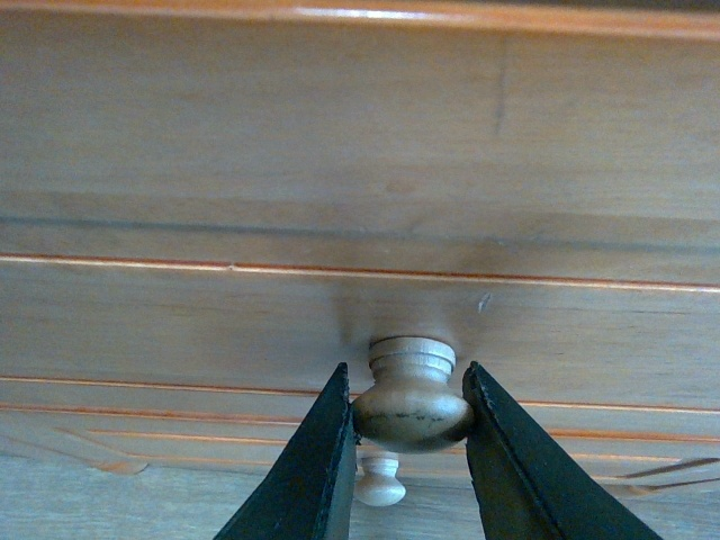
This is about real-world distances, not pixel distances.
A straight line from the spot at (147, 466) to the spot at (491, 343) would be 14.9 inches long.
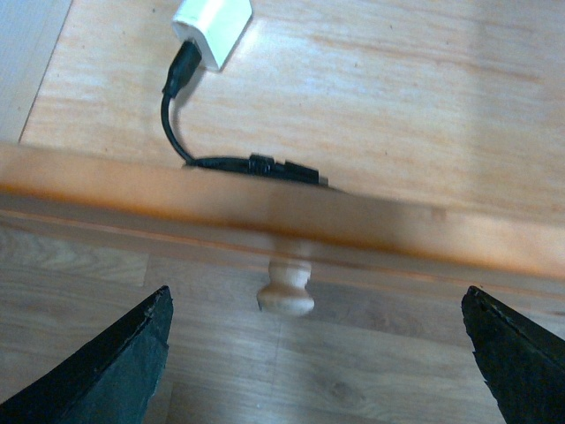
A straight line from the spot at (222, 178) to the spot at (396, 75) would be 6.6 inches long.
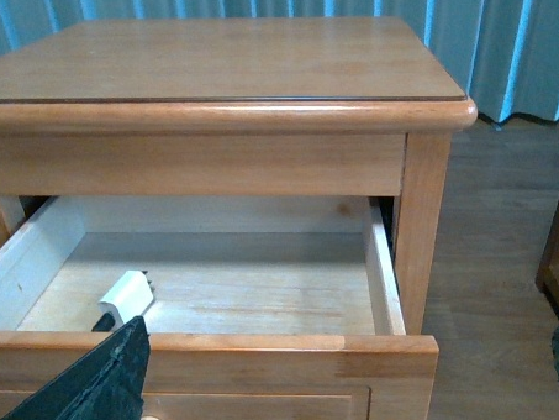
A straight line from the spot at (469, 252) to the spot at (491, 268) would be 2.5 inches long.
